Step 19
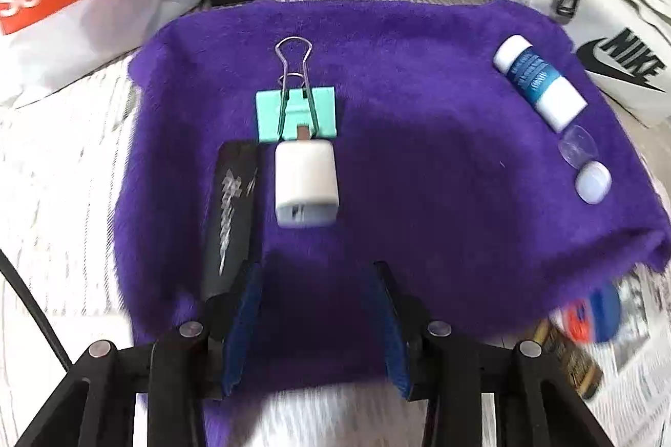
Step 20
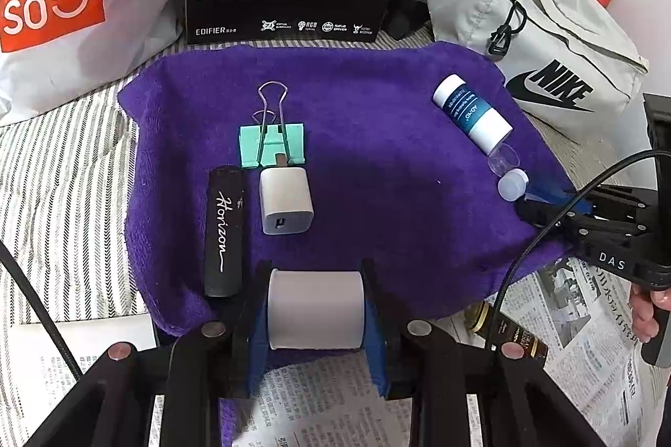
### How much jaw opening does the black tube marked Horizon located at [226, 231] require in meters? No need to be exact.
0.02 m

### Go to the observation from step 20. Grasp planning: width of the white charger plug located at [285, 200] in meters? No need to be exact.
0.03 m

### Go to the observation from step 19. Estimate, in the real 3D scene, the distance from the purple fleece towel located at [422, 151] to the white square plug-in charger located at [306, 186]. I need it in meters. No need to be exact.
0.08 m

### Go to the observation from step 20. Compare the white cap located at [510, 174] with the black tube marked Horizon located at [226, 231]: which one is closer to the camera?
The black tube marked Horizon

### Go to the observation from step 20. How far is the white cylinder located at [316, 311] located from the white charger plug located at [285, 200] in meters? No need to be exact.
0.08 m

